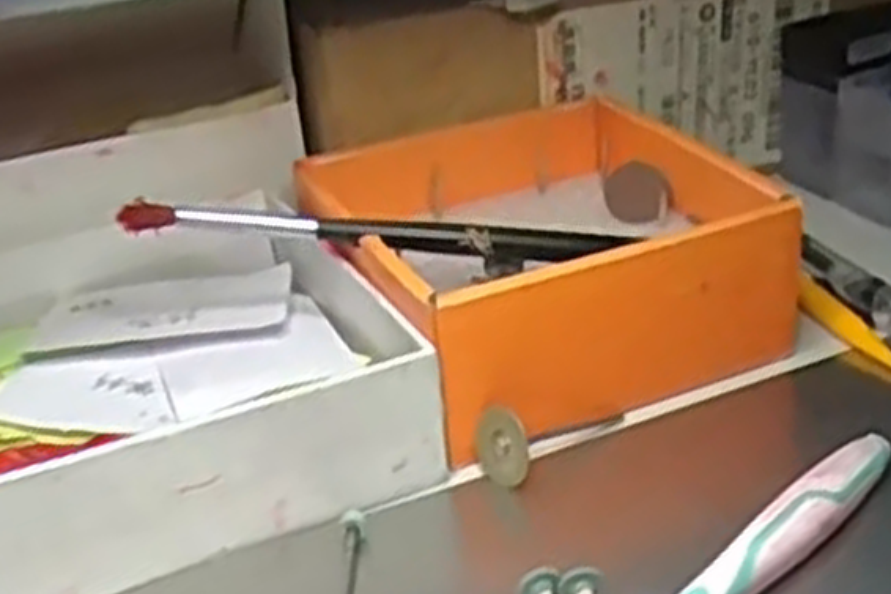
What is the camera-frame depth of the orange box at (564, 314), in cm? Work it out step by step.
Opposite edges: (297, 163), (793, 342)
Physical size across the line of sight ≈ 16.7 cm
Apparent size = √((793 - 297)² + (342 - 163)²) = 527 px
Focal length ≈ 1240 px
Distance from the camera = focal length · physical size / apparent size = 1240 · 16.7 / 527 = 39.3 cm
